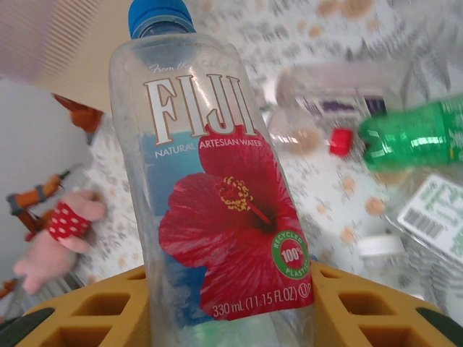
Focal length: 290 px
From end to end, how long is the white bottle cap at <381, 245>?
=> About 40 millimetres, I think.
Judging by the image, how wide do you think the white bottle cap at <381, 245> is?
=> The white bottle cap at <381, 245>: about 17 millimetres.
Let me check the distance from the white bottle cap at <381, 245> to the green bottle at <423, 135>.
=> 104 millimetres
